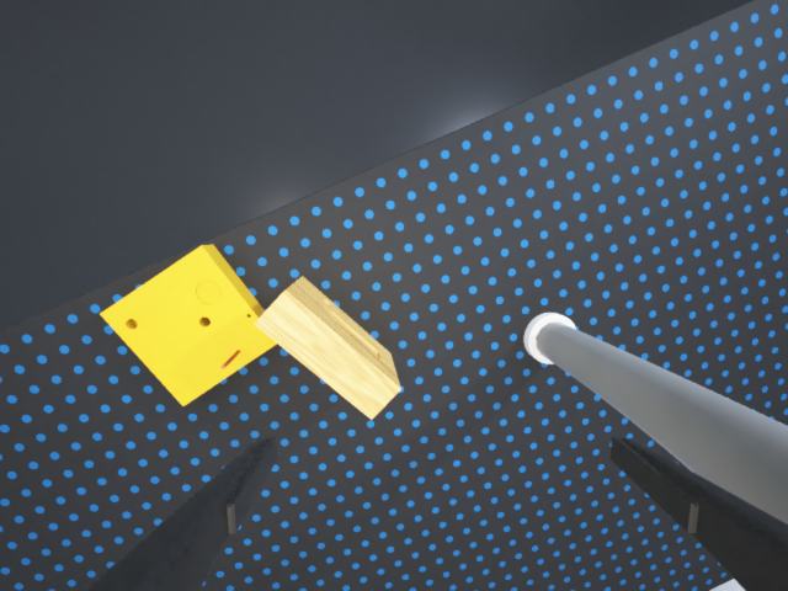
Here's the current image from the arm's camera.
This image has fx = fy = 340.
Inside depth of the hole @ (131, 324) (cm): 2 cm
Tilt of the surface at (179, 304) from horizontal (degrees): 0°
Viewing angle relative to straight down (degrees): 12°
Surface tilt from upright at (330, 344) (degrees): 90°
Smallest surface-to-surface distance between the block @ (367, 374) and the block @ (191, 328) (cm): 3 cm
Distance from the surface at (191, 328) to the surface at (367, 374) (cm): 28 cm
